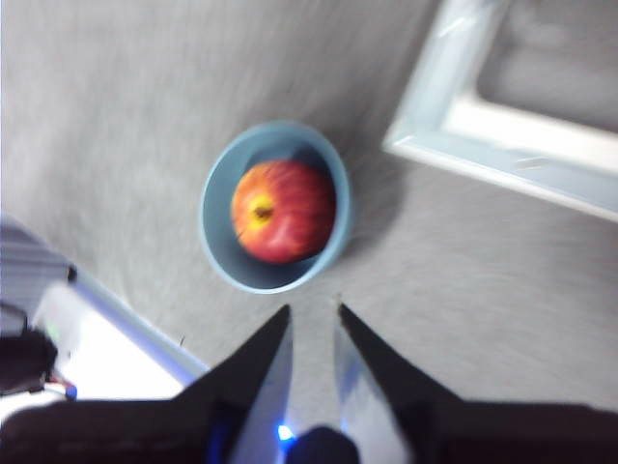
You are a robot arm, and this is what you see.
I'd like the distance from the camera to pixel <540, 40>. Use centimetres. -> Close to 29.0 centimetres.
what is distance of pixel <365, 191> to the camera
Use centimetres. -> Approximately 33.4 centimetres.
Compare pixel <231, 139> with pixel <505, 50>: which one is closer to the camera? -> Pixel <505, 50>.
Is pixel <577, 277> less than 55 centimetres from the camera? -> Yep.
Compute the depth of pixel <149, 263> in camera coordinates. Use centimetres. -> Estimated at 43.3 centimetres.
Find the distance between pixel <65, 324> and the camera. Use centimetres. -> About 48.2 centimetres.
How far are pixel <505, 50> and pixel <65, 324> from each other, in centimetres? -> 50.0 centimetres
